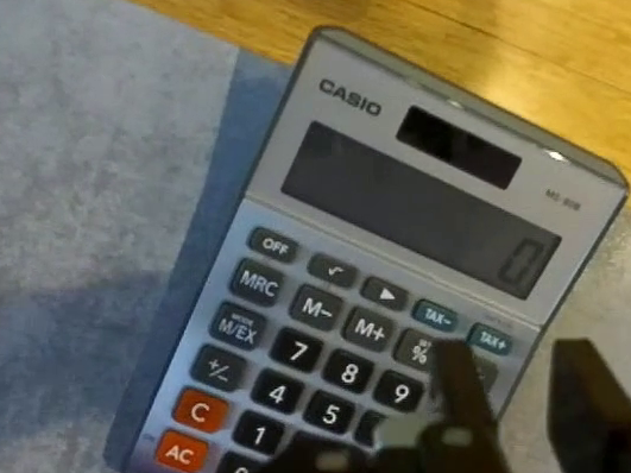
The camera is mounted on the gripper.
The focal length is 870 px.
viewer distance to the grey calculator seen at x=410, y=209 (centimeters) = 25.8
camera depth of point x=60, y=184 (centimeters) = 26.2
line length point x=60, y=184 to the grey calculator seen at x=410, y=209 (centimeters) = 10.3
